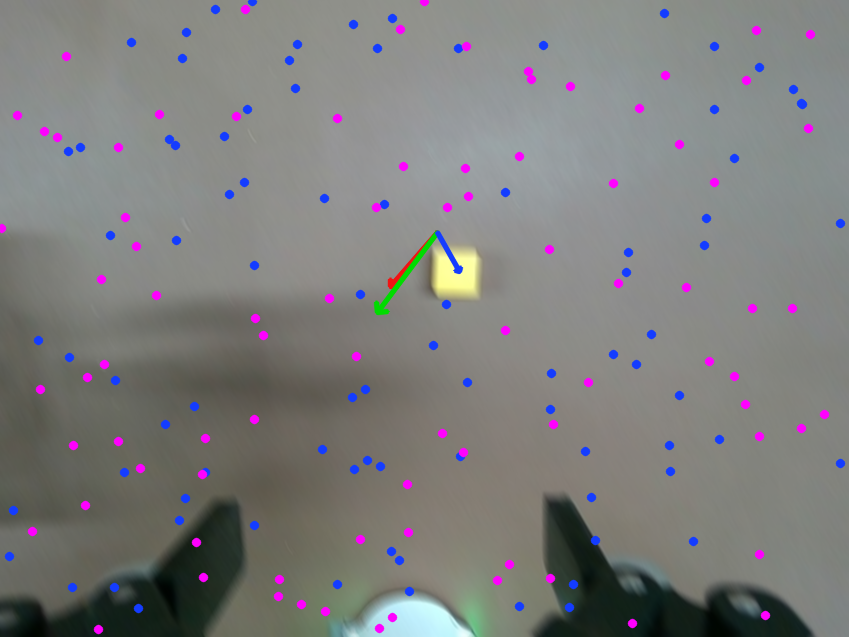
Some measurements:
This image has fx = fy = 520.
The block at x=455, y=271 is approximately 55 millimetres in width.
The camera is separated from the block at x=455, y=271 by 608 millimetres.
